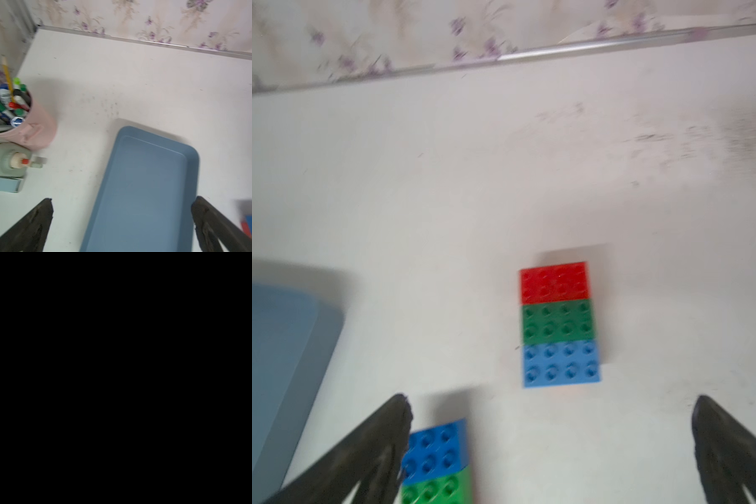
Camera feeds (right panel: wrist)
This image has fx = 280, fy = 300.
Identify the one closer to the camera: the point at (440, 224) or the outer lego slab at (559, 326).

the outer lego slab at (559, 326)

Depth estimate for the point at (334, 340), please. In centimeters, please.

32.6 centimeters

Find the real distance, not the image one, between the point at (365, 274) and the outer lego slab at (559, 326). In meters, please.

0.234 meters

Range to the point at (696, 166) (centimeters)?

30.2 centimeters

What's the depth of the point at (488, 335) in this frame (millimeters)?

291 millimeters

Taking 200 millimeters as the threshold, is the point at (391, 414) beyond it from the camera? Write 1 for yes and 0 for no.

0

